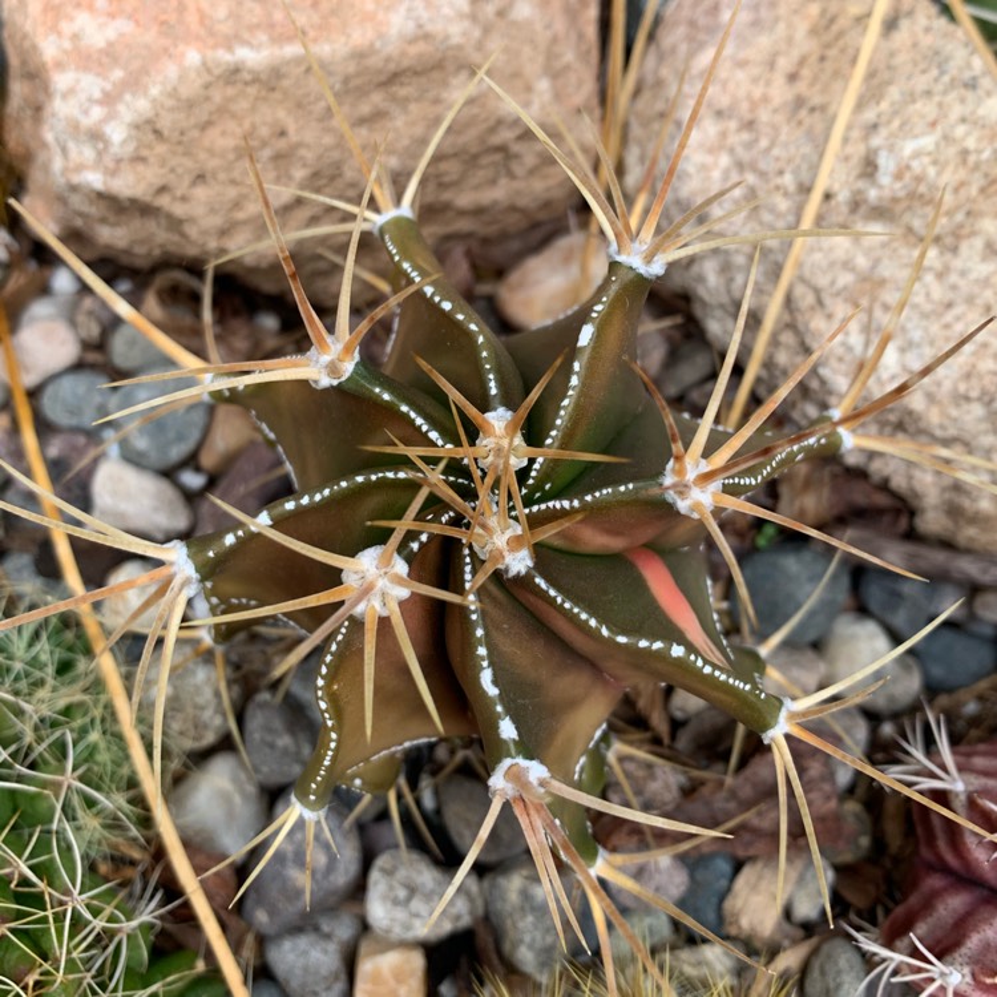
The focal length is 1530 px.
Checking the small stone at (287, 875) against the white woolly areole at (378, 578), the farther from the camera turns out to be the small stone.
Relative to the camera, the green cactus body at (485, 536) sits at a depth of 21.4 centimeters.
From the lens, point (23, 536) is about 30.4 centimeters away.
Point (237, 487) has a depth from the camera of 30.9 centimeters.
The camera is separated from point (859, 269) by 28.4 centimeters.
